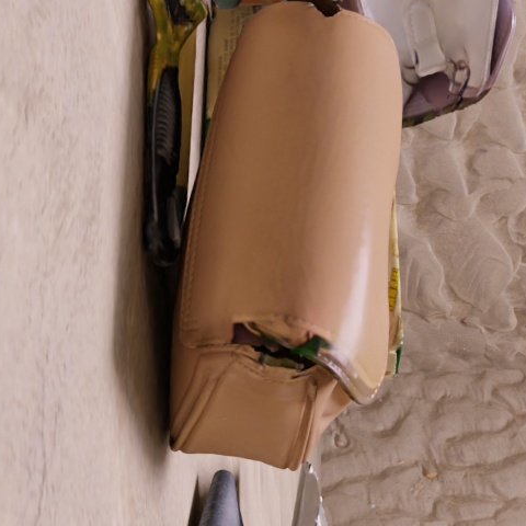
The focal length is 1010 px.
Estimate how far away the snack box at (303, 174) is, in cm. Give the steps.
Edges: (317, 0), (284, 385)
Actual size ≈ 23.8 cm
Apparent size = √((317 - 284)² + (385 - 0)²) = 386 px
Distance from the camera = focal length · actual size / apparent size = 1010 · 23.8 / 386 = 62.3 cm
